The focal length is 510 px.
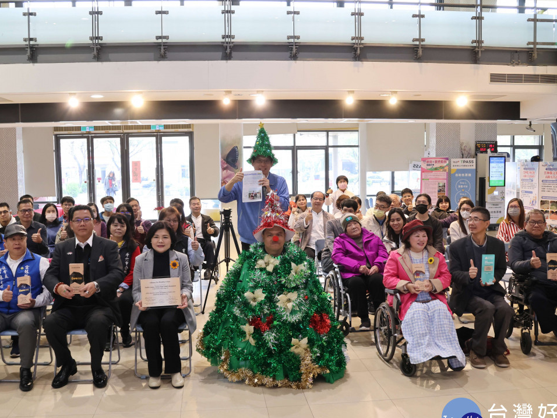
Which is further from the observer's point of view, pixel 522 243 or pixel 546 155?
pixel 546 155

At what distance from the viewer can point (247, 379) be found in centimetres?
386

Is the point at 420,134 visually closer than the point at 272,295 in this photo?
No

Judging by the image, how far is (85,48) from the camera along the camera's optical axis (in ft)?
24.3

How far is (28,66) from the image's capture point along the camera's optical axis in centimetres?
730

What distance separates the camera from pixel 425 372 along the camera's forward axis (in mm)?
4163

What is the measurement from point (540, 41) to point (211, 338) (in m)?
7.28

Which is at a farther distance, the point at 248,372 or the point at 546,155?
the point at 546,155

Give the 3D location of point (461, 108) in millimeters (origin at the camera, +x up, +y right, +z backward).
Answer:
(1751, 3204, -9007)

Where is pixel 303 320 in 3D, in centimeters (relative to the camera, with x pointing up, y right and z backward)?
(-87, 20, -395)

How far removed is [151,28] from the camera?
7.45 meters

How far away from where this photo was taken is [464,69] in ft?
26.0

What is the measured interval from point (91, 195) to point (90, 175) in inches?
21.8

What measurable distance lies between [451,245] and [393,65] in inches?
158

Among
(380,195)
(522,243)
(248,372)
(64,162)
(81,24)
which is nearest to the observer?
(248,372)

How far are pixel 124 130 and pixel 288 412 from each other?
1227 cm

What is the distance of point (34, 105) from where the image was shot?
8.36 meters

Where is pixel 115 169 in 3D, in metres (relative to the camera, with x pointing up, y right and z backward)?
(1.12, -4.67, -14.53)

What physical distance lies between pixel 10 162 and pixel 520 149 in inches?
608

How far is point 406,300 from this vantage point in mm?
4170

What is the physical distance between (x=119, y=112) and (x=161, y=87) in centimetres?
137

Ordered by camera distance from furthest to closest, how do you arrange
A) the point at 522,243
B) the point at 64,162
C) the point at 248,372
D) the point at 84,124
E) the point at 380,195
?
the point at 64,162 > the point at 84,124 > the point at 380,195 > the point at 522,243 > the point at 248,372

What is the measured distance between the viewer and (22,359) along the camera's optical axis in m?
3.85
